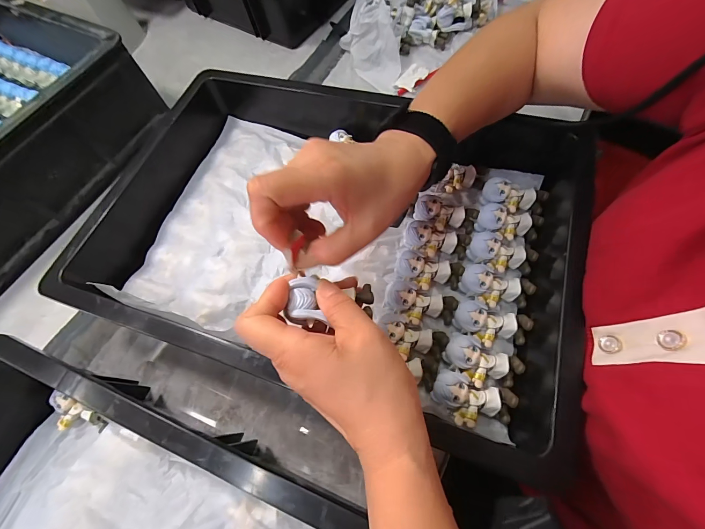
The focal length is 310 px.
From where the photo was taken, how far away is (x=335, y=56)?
49.6 cm

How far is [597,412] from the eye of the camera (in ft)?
0.622

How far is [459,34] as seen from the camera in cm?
46.0

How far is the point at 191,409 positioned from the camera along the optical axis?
0.308 m

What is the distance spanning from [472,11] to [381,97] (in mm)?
248

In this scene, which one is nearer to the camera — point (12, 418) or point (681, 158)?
point (681, 158)

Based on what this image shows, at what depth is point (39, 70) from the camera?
18.68 inches

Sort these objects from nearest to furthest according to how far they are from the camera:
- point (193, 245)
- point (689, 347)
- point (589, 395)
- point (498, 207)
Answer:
1. point (689, 347)
2. point (589, 395)
3. point (498, 207)
4. point (193, 245)

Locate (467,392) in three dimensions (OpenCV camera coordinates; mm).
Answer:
(89, 99, 241)

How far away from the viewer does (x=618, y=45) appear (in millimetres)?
208

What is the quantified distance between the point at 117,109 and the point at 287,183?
16.20 inches

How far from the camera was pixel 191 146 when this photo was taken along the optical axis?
16.19 inches

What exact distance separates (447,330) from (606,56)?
23.4 centimetres

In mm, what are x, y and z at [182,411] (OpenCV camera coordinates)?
(-168, 145, 308)

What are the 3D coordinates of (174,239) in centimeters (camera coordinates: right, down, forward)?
(-20.3, -2.9, 35.4)

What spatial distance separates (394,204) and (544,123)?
209 mm

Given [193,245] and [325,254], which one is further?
[193,245]

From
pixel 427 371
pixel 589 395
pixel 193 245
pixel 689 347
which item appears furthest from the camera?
pixel 193 245

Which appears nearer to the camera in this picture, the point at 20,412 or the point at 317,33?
the point at 20,412

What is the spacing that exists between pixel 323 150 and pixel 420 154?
74 millimetres

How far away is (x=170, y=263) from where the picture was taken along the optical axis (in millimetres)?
344

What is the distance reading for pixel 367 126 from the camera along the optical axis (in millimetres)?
384

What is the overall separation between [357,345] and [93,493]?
0.862 feet
